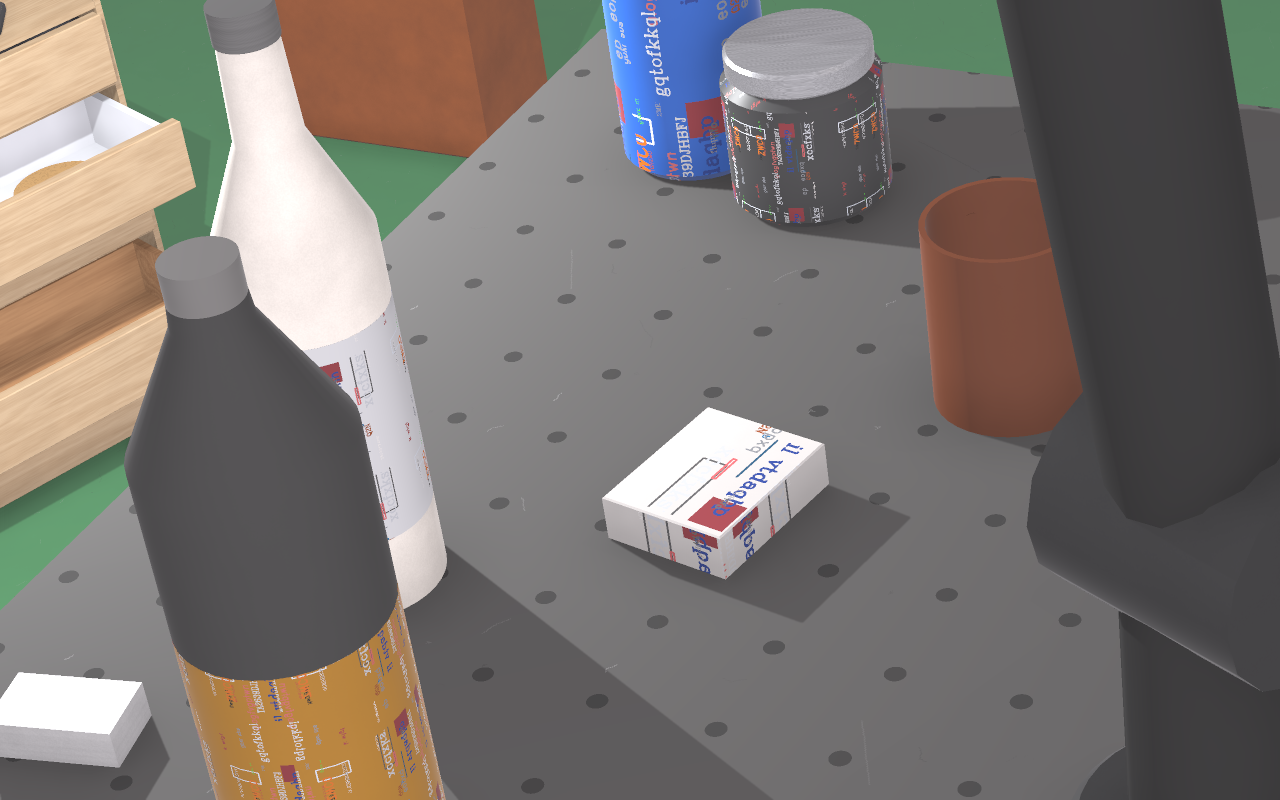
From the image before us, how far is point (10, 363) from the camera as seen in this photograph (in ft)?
9.264

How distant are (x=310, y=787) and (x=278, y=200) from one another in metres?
0.275

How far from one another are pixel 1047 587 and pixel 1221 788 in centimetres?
24.8

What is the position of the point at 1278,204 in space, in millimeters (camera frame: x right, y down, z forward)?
(341, -104, 1562)

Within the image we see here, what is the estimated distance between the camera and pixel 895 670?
4.202ft

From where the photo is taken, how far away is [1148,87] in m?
0.892

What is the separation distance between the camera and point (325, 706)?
1091 millimetres

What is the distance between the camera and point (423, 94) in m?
3.212

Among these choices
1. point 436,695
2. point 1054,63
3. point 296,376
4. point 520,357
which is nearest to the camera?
point 1054,63

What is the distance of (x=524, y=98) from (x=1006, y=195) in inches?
73.77

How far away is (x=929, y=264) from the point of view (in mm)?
1390

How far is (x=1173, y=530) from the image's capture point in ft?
3.311

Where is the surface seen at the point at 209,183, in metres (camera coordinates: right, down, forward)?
(-0.481, -0.242, 3.268)

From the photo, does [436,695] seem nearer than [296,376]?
No

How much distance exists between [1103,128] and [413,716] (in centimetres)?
38.4

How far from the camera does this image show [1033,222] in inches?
56.36

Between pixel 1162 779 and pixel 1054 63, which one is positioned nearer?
pixel 1054 63
